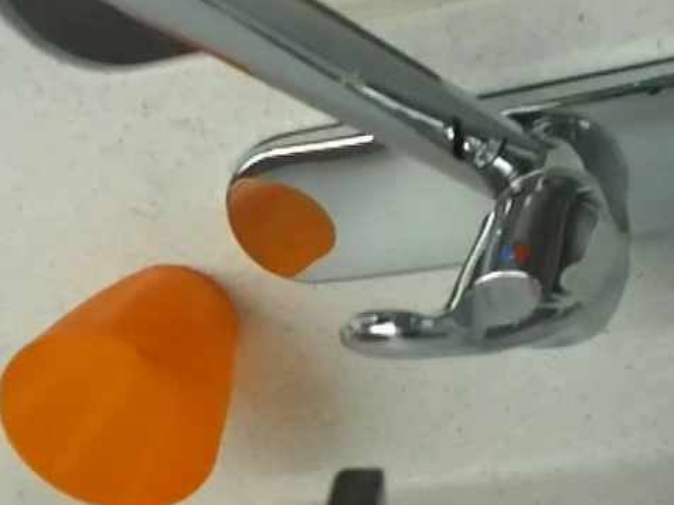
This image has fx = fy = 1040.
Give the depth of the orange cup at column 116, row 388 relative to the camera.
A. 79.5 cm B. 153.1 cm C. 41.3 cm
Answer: C
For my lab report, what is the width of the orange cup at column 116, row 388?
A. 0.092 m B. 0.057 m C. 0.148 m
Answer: A
